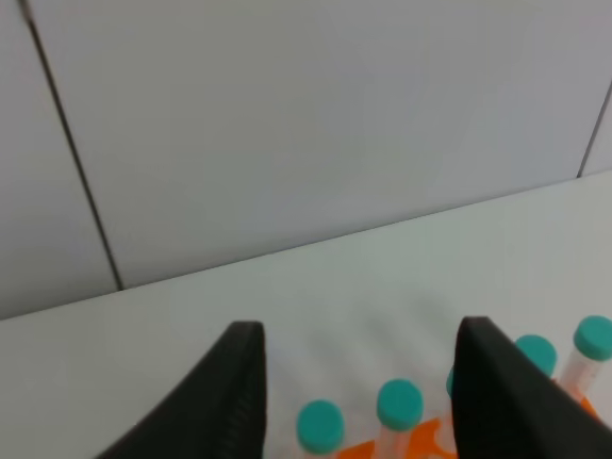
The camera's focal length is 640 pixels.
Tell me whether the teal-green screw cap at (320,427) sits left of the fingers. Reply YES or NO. YES.
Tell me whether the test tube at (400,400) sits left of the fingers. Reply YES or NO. NO.
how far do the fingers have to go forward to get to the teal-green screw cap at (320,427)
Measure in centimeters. About 11.1 centimeters.
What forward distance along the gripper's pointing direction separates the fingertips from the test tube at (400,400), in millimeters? 123 millimeters from the fingertips.
